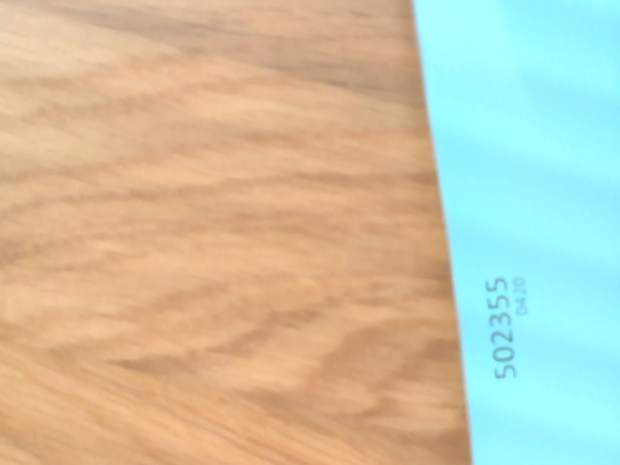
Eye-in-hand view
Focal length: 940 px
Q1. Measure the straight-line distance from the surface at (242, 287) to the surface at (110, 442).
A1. 30 mm.

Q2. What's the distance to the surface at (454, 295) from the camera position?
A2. 141 mm.

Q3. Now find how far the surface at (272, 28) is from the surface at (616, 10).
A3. 51 mm.

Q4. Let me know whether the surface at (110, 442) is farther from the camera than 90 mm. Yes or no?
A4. Yes.

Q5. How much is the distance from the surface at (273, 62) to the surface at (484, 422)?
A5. 62 mm.

